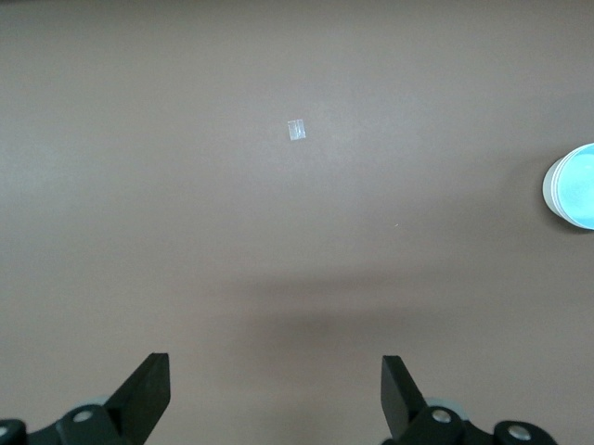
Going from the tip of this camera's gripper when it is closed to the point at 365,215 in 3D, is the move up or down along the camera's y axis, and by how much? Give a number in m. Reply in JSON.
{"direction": "up", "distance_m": 0.080}

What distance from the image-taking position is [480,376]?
57.7cm

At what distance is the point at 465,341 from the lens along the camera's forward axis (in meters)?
0.573

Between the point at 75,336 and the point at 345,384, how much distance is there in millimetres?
489

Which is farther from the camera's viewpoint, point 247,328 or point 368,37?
point 247,328

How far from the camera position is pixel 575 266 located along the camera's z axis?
0.543 m

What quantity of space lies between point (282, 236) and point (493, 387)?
418mm

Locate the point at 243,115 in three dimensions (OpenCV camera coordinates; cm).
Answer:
(-8.9, -17.6, 56.8)

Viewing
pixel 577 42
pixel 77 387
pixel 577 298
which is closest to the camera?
pixel 577 42

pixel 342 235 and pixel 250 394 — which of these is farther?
pixel 250 394

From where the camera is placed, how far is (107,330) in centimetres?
63.7

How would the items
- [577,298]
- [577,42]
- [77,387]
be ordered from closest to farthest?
[577,42]
[577,298]
[77,387]

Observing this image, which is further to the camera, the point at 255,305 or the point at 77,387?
the point at 77,387

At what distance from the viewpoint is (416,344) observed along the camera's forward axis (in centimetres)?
58.1

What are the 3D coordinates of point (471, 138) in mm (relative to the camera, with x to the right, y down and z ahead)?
(257, -132, 537)

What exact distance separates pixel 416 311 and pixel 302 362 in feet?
0.683

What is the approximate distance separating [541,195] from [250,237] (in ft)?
1.485

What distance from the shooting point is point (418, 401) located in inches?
4.51

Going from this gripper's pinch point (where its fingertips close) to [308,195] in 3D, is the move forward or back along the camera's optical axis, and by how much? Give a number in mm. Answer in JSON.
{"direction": "forward", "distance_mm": 407}

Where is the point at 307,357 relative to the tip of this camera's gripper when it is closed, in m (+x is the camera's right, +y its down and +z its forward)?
(0.023, 0.158, 0.439)

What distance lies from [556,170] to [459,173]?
0.125 m

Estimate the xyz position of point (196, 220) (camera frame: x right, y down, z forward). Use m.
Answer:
(-0.172, -0.011, 0.596)

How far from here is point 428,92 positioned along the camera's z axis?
1.757ft

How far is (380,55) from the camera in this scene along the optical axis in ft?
1.760

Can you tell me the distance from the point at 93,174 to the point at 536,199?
71.3 cm

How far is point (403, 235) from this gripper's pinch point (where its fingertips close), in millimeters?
438

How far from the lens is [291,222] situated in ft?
1.901
